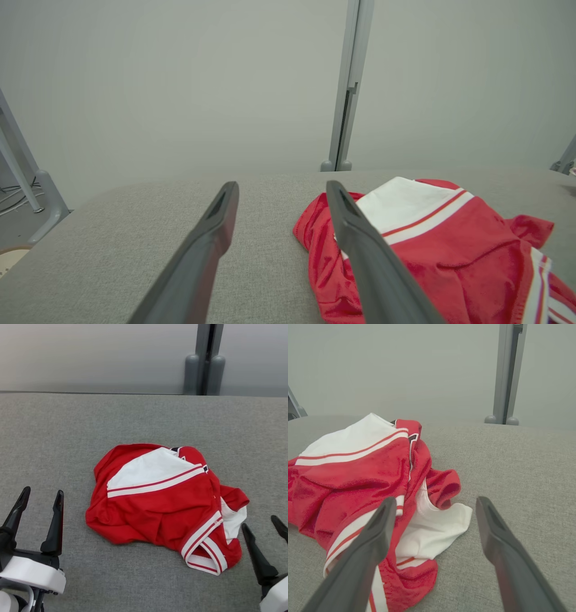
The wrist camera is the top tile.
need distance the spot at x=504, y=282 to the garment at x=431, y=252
The distance is about 60mm.
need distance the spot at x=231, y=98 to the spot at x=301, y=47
The distance is about 247mm.
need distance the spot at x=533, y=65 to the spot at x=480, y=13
The distance is about 300mm.
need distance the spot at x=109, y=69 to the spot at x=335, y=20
The distance is about 626mm.
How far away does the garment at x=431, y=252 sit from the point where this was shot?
200mm, roughly.
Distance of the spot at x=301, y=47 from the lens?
Roughly 610mm from the viewpoint.
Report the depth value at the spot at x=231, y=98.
Roughly 655mm from the viewpoint.
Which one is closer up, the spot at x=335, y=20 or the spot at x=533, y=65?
The spot at x=335, y=20.
